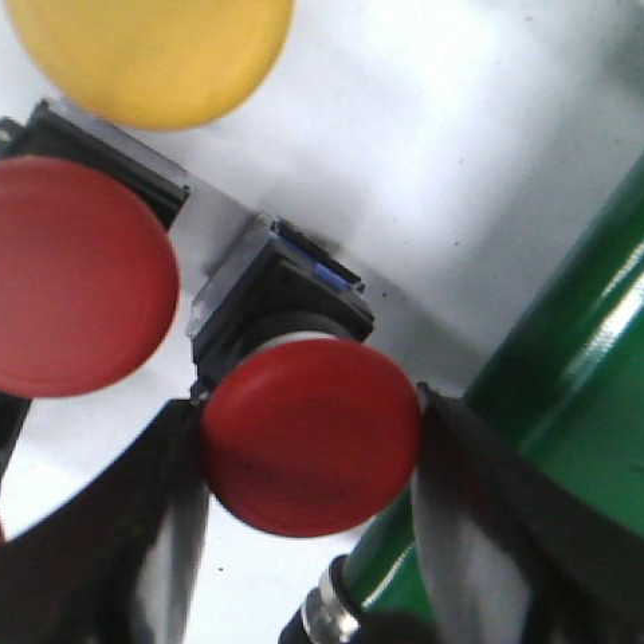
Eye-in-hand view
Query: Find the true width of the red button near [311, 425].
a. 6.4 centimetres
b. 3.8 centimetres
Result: b.
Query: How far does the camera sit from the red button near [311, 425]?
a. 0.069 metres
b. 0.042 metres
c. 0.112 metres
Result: c.
